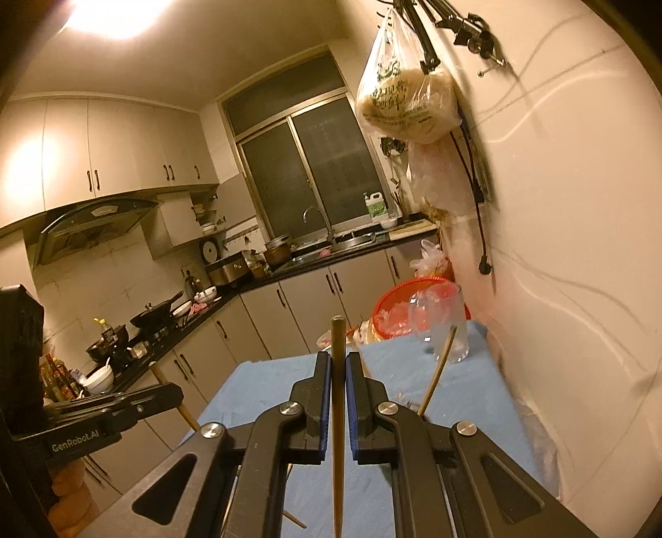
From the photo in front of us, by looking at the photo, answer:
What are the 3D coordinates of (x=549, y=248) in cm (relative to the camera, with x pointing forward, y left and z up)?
(28.7, -33.6, 6.8)

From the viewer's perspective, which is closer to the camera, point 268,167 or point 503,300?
point 503,300

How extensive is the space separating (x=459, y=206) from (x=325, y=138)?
1.70 m

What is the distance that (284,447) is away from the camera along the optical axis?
0.215 feet

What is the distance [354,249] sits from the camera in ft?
5.05

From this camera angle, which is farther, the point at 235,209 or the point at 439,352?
the point at 235,209

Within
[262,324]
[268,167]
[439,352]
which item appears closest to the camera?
[439,352]

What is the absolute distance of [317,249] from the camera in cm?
204.0

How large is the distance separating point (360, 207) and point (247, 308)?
1.20 m

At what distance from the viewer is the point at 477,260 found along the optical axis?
0.74 m

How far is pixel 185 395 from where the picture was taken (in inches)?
42.81

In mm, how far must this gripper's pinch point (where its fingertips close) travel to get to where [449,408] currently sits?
342

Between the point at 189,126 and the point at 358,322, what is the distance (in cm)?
224.8

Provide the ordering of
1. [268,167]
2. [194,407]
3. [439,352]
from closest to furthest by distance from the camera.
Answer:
[439,352] → [194,407] → [268,167]

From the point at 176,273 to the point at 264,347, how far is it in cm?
95.3

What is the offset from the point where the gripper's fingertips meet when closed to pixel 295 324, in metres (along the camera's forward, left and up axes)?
(1.654, 0.279, -0.192)

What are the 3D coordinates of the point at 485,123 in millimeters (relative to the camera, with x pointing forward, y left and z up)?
(337, -283, 317)

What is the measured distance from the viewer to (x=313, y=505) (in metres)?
0.27

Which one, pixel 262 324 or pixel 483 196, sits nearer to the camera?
pixel 483 196

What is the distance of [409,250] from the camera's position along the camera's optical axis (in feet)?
4.67

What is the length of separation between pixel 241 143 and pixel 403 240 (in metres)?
1.74

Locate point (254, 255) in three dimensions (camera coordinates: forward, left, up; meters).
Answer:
(2.029, 0.661, 0.309)

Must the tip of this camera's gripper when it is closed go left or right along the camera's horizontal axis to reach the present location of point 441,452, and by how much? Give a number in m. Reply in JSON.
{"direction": "right", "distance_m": 0.032}

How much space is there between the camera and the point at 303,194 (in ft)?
6.71

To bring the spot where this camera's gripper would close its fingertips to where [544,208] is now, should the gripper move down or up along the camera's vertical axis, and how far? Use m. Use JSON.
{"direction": "up", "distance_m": 0.161}

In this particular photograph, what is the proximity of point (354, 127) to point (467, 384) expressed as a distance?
205.1 centimetres

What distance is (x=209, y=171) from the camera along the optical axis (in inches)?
74.98
